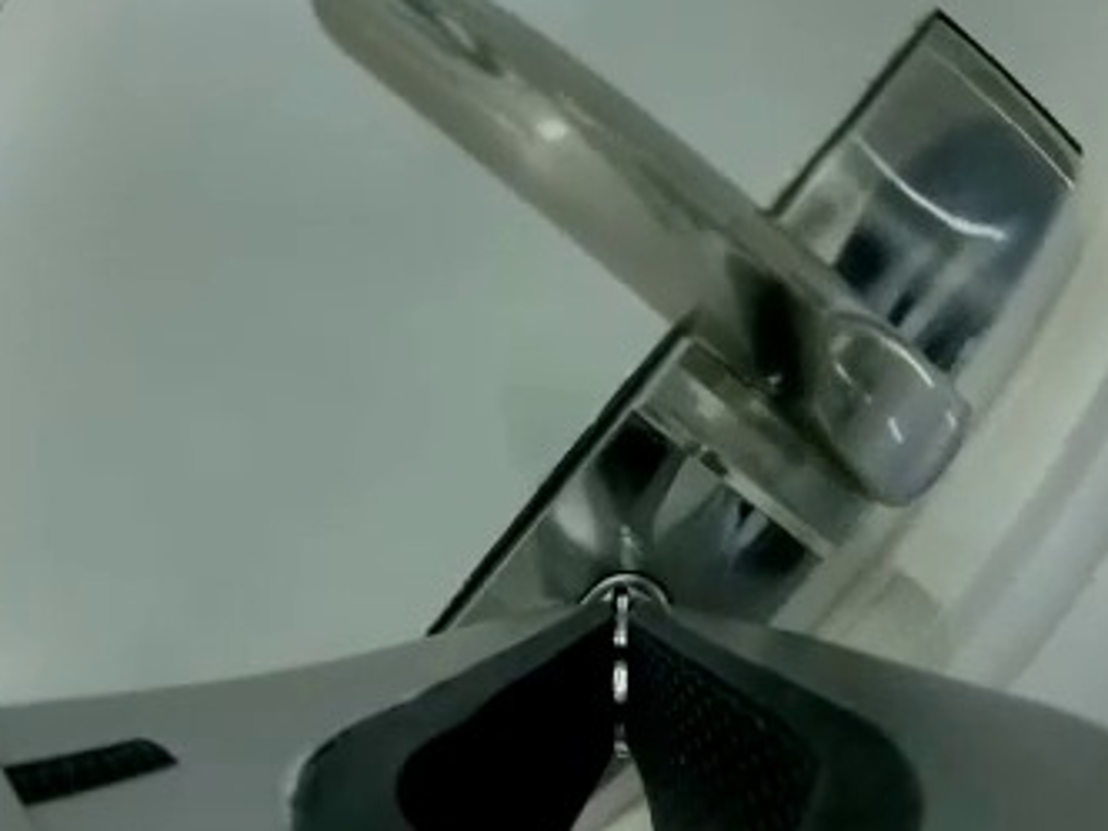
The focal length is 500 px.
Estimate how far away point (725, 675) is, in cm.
7.9
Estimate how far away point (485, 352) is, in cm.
13.3
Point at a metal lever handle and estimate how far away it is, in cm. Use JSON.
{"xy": [545, 125], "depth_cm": 6.5}
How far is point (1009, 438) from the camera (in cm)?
11.6
